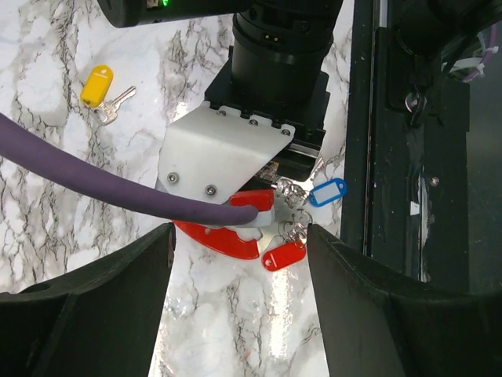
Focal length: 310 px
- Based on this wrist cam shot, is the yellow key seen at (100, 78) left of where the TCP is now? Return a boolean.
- true
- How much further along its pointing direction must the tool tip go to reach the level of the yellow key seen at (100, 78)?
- The yellow key seen at (100, 78): 216 millimetres.
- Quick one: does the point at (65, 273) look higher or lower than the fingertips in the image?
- The point at (65, 273) is lower in the image.
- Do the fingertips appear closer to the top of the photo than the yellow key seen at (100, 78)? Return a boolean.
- False.
